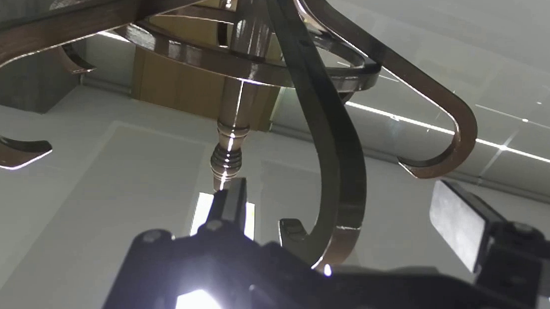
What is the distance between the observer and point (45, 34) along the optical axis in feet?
0.691

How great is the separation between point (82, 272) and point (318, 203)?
2.935 ft

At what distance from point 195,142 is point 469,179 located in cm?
270.1

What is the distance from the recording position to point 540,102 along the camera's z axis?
9.003ft

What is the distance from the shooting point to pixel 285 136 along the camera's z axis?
279.6 centimetres

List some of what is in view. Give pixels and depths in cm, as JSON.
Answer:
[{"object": "dark brown coat stand", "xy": [238, 100], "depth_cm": 40.2}]

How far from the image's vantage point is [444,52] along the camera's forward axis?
8.216 feet

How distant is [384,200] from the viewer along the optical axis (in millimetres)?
2463

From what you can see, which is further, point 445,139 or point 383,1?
point 445,139

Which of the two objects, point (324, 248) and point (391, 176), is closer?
point (324, 248)

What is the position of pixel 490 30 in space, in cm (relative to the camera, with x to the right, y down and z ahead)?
(152.8, -88.0, 241.9)

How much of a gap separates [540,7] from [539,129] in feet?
3.449

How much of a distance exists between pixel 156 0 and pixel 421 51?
2.598 metres

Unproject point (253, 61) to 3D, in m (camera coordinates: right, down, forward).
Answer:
(-0.016, -0.068, 0.247)

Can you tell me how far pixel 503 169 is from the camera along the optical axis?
3.126 metres

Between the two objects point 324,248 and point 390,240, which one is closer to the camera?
point 324,248

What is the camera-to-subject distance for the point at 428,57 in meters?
2.522

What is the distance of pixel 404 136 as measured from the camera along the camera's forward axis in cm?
291.3
